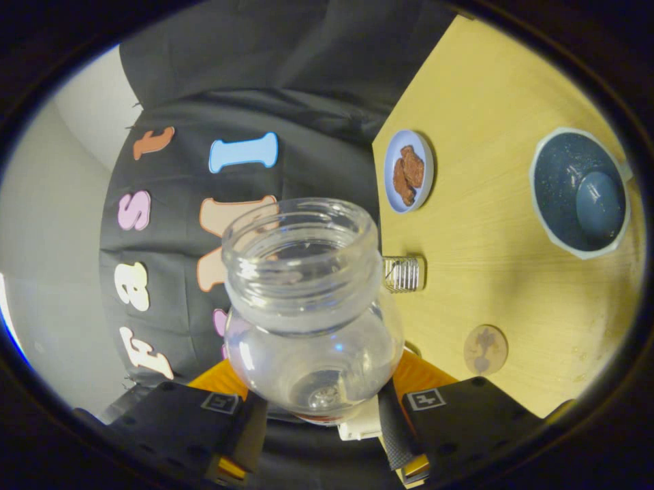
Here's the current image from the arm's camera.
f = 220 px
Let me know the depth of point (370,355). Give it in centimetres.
7.8

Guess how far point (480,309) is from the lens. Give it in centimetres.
23.1

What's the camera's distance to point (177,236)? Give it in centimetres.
71.8

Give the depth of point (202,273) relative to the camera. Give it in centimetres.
70.4

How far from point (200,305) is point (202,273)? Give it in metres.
0.135

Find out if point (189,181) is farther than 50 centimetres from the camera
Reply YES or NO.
YES.

